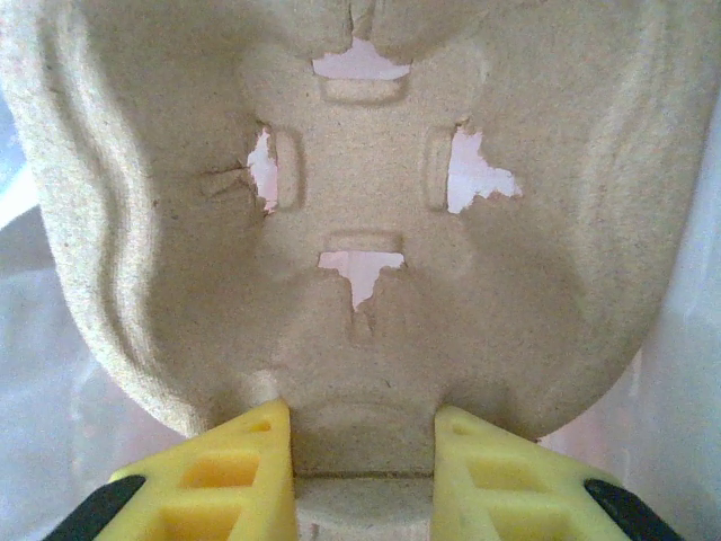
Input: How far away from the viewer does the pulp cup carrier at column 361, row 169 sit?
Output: 0.109 metres
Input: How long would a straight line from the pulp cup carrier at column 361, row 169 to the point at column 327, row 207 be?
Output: 0.012 metres
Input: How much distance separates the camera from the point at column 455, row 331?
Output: 0.096 metres
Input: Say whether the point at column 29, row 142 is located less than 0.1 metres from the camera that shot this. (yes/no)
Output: yes
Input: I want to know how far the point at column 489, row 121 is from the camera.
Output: 0.096 metres
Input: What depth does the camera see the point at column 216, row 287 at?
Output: 0.095 metres
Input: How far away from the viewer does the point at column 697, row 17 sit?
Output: 0.063 metres
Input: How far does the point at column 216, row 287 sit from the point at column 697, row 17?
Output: 0.094 metres
